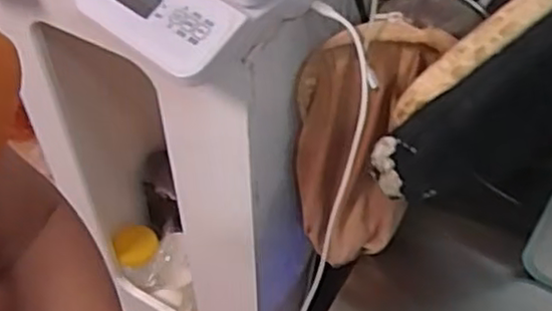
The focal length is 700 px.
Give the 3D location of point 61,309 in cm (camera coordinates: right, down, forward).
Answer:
(-11.9, 8.6, 38.7)

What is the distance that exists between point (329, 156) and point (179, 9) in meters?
0.232

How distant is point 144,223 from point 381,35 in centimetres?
74.3

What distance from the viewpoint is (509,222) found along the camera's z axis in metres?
0.807

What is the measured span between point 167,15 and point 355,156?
0.227 meters

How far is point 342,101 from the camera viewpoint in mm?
692

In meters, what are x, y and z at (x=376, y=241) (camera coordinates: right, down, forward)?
(0.104, 0.089, 0.722)

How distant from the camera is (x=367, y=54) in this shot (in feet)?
2.034

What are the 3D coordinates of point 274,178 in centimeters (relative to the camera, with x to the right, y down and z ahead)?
(-0.2, 2.6, 81.2)

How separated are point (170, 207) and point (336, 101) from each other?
0.543 m

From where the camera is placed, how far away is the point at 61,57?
87.2 centimetres

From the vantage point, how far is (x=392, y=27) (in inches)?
23.92

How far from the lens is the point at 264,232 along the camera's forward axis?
868mm

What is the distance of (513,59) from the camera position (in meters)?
0.462

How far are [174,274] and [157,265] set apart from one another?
1.28 inches

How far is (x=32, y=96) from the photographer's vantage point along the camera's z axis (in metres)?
0.829

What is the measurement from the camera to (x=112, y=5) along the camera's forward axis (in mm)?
624
